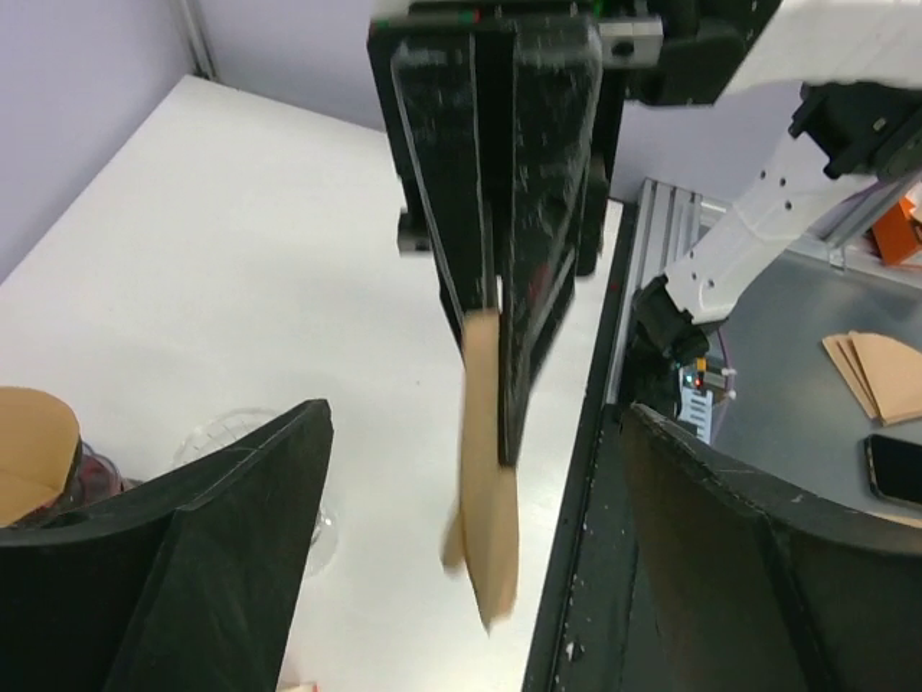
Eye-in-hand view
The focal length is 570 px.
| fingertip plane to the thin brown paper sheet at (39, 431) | 0.11 m |
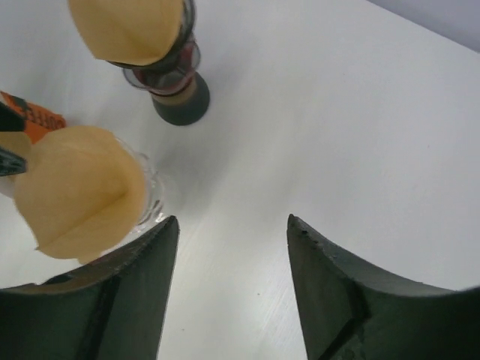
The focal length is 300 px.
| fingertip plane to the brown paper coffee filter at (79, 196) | 0.08 m |
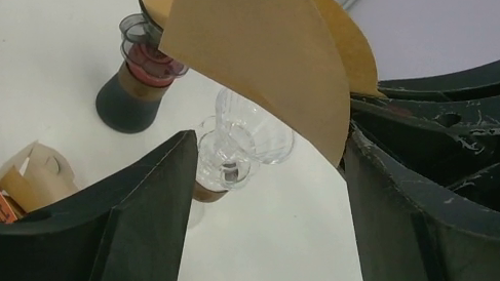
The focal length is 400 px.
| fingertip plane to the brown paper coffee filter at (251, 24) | 0.04 m |
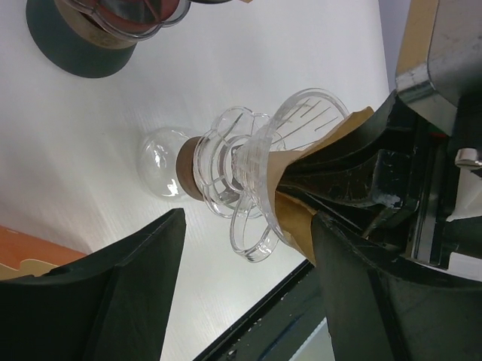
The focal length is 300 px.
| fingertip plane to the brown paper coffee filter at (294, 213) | 0.02 m |
